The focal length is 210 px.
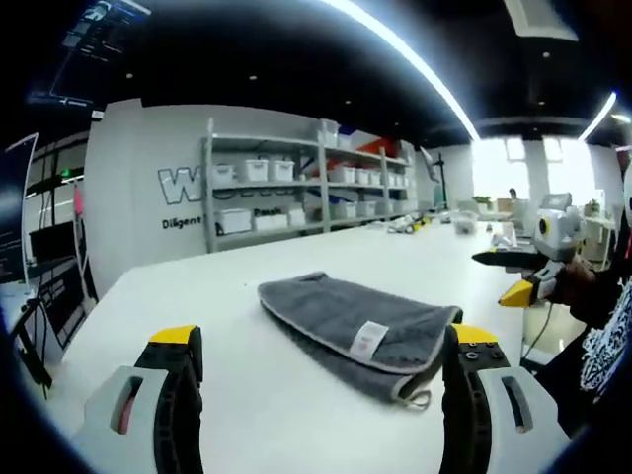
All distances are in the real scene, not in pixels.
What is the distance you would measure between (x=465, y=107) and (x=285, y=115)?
3.608m

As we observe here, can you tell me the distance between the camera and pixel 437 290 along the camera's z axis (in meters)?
0.388

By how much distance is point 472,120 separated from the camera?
3.354 metres

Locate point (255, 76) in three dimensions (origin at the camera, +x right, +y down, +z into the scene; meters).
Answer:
(-0.777, -1.930, 1.902)

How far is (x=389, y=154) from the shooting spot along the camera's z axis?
15.408ft

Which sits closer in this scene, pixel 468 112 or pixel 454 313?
pixel 454 313

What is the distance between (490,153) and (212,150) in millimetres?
6114

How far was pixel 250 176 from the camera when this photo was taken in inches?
83.02

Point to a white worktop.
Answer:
(247, 415)

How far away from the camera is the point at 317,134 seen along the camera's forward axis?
270.0 centimetres

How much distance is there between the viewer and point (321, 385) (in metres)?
0.189

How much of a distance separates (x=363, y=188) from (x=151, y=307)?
13.159ft

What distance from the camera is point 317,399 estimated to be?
168mm

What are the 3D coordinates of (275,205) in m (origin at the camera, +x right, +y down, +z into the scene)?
(-0.658, -0.447, 3.033)

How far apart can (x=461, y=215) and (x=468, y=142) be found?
207.91 inches

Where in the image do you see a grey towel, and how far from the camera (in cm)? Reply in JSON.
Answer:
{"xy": [350, 331], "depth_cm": 25.1}

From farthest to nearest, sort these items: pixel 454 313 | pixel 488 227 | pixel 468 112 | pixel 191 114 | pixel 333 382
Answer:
pixel 468 112 → pixel 191 114 → pixel 488 227 → pixel 454 313 → pixel 333 382

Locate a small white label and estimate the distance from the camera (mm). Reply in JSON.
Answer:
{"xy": [369, 339], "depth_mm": 218}

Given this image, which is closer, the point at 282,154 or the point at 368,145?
the point at 282,154

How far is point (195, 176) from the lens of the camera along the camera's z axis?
89.02 inches
